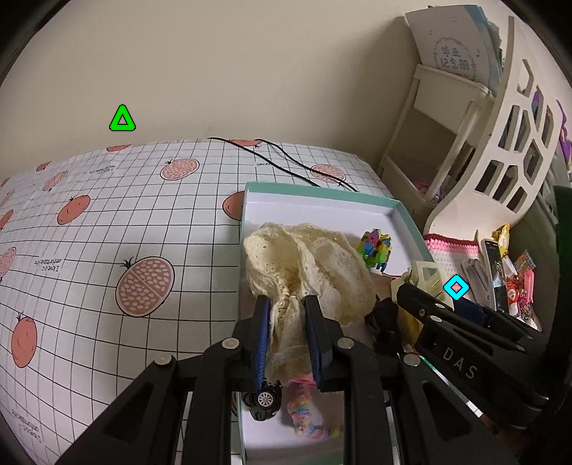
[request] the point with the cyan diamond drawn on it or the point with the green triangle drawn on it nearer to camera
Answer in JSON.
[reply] {"answer": "point with the cyan diamond drawn on it"}
